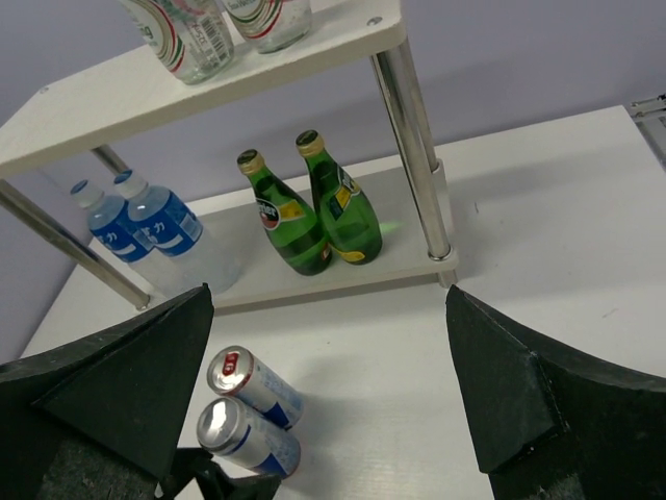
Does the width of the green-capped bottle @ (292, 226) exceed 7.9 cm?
nope

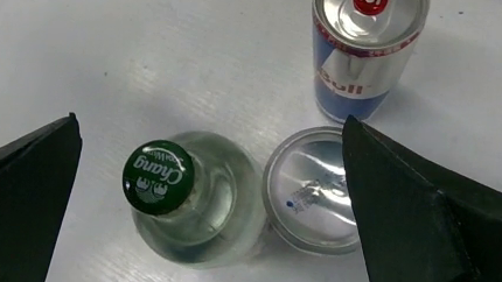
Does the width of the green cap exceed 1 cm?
yep

